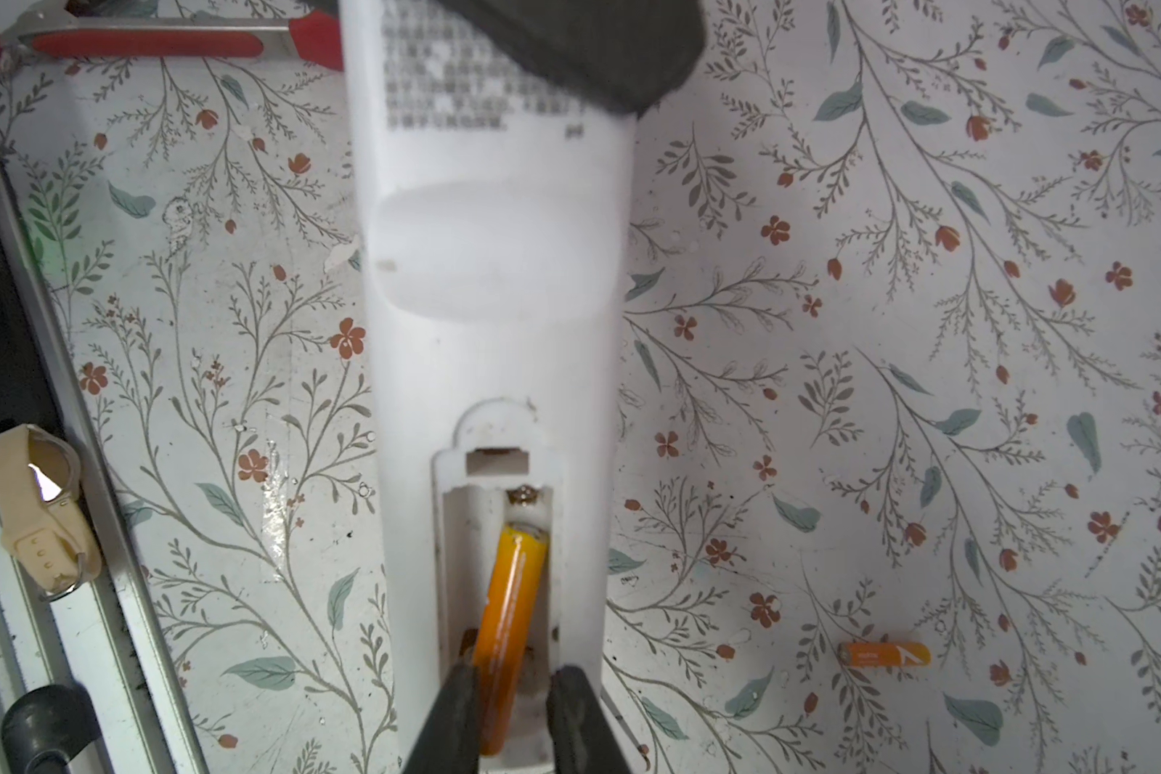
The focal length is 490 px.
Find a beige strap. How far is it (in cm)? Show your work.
Pixel: (40, 512)
Opposite edges: (23, 424), (63, 596)
Size in the image = sqrt((63 - 23)^2 + (596 - 424)^2) = 177 px
Real size ≈ 7.7 cm
Distance = focal length * real size / size in the image = 490 * 7.7 / 177 = 21.3 cm
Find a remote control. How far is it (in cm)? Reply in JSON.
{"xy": [488, 295], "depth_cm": 8.4}
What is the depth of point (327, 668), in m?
0.237
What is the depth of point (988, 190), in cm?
29.6
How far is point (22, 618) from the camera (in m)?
0.232
